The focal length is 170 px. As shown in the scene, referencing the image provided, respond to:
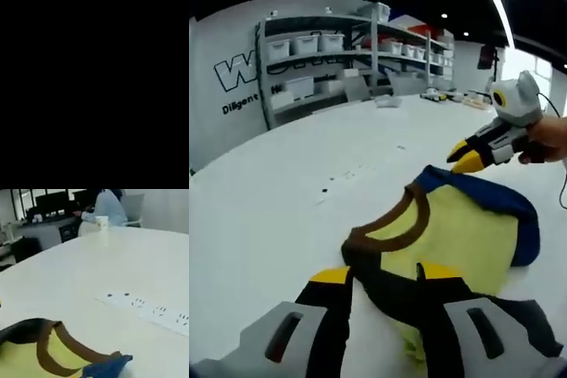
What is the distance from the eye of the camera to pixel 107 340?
0.228 metres

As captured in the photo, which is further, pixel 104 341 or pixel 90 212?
pixel 90 212

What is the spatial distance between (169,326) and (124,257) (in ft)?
0.974

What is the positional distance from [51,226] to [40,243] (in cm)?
42.3

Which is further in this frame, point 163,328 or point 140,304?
point 140,304

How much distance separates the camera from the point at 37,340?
0.785 feet

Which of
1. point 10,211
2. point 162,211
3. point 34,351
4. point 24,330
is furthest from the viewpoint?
point 10,211

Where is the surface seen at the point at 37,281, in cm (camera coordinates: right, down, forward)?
(-15.2, -0.8, 44.1)

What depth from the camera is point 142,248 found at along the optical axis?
0.548 meters

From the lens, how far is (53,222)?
6.566ft

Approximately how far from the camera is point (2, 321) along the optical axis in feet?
1.006

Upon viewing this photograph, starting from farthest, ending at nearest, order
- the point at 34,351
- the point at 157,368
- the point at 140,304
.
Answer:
the point at 140,304, the point at 34,351, the point at 157,368

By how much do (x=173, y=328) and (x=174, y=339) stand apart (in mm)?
21

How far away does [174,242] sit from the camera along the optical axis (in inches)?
22.98

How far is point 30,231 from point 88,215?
42.86 inches

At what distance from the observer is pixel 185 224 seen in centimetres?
203.9

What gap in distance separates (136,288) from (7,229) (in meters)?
5.589

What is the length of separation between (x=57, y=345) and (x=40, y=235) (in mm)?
2321

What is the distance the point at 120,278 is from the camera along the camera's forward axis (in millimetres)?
380

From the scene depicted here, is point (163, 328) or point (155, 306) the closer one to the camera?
point (163, 328)

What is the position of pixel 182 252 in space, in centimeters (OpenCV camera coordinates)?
(27.5, -10.4, 47.9)

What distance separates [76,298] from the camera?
33.5 centimetres

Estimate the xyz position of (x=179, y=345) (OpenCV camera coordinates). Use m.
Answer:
(0.113, 0.081, 0.194)
